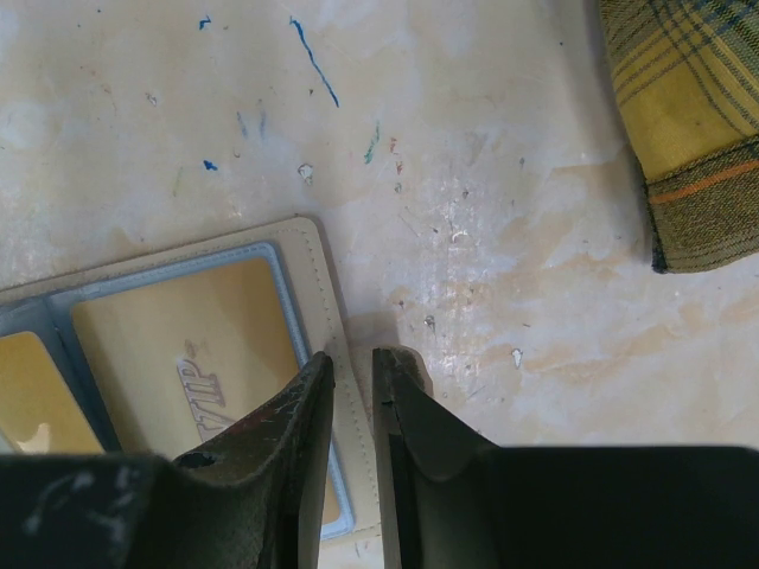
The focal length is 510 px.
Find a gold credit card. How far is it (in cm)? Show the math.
Pixel: (185, 340)
Endpoints: (98, 388), (288, 330)
Apparent size = √((288 - 98)² + (388 - 330)²) = 199 px
Physical size ≈ 5.6 cm
Distance from the camera = focal length × physical size / apparent size = 510 × 5.6 / 199 = 14.4 cm
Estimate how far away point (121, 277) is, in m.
0.141
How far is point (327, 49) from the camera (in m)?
0.134
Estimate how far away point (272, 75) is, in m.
0.134
